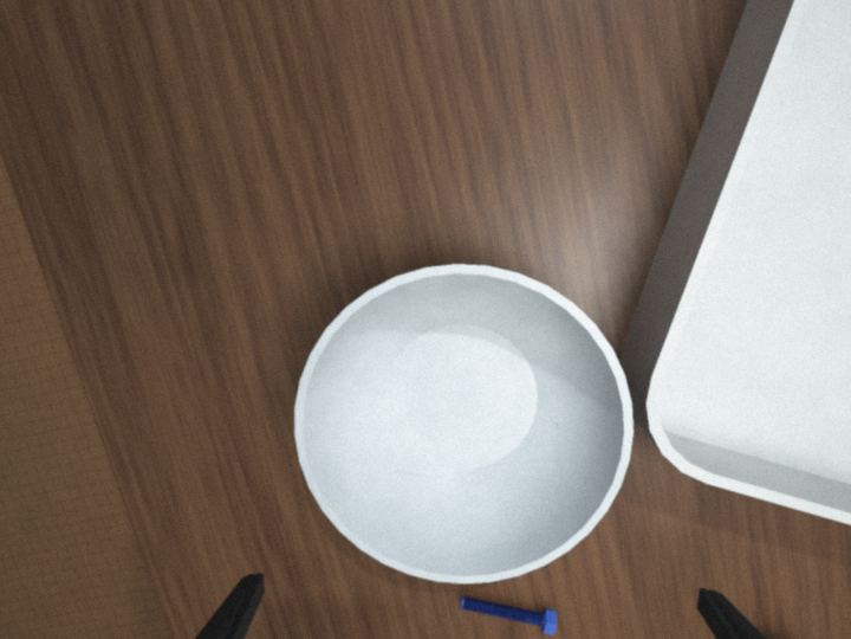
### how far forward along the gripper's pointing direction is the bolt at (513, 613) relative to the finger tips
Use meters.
0.117

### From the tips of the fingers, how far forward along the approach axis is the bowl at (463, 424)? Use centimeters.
12.1

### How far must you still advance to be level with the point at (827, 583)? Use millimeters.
119

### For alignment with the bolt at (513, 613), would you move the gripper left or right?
right

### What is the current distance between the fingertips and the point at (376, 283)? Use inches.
5.5

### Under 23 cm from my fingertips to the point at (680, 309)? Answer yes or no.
yes

